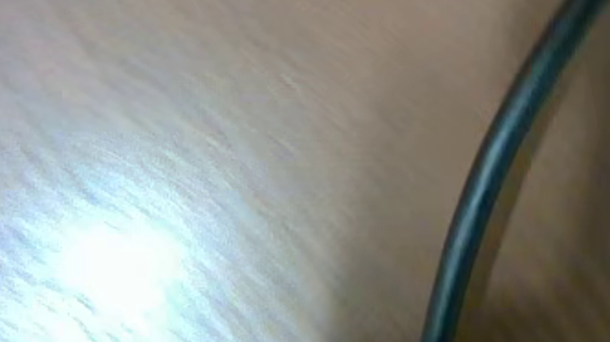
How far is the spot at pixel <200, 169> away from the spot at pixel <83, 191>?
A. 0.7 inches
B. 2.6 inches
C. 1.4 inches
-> A
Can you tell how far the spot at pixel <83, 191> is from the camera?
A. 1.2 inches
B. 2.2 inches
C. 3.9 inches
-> C
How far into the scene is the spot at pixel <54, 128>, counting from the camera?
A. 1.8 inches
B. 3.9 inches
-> B
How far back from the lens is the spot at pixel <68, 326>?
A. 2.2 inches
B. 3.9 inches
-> B
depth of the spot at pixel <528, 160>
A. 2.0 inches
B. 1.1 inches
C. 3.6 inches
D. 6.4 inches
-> C
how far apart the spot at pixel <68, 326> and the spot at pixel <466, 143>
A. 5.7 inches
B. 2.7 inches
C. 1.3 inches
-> B
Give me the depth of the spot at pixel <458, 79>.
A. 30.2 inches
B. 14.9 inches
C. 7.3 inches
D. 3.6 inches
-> D
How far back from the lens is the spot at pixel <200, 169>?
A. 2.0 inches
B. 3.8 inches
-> B
